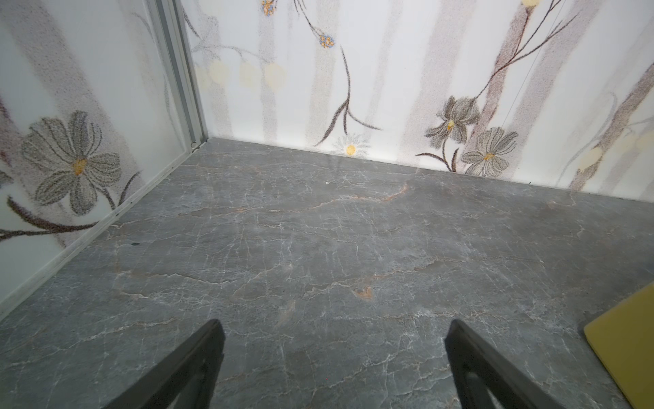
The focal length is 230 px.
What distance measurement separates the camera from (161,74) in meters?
0.361

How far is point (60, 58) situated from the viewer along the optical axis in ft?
0.792

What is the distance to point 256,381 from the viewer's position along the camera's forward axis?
0.514 ft

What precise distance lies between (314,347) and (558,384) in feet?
0.634

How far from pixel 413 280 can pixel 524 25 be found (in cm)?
41.6

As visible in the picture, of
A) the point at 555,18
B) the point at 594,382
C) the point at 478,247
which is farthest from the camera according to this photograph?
the point at 555,18

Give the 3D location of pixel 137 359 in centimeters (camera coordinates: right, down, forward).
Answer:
(-13.5, 10.3, 15.8)

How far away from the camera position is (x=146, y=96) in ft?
1.120

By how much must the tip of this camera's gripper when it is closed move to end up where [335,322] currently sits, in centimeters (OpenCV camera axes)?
(0.3, 4.6, 9.9)

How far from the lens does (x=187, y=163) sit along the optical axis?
1.146ft

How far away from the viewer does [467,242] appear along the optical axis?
291 mm

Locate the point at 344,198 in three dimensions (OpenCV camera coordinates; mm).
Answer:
(18, -4, 328)

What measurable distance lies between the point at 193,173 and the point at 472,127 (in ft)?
1.599

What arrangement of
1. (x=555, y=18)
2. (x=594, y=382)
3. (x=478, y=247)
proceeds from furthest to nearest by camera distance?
(x=555, y=18)
(x=478, y=247)
(x=594, y=382)

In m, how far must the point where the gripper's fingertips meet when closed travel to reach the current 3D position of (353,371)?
0.101

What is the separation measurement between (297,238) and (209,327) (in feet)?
0.568

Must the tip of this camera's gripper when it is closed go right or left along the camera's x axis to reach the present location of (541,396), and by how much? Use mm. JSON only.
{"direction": "right", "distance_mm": 53}

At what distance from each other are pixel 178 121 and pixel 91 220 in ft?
0.657

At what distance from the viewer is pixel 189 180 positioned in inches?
12.47

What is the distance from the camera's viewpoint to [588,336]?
0.691 ft

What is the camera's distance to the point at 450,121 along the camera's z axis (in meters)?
0.431

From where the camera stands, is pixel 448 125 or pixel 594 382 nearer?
pixel 594 382

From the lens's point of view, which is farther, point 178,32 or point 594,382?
point 178,32

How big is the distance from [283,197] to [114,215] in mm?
187

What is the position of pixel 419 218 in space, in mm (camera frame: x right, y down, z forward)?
(120, 22, 314)

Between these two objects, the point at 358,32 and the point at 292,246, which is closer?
the point at 292,246

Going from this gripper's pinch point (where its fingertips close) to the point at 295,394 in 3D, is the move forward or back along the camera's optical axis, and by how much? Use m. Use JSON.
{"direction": "forward", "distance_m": 0.059}
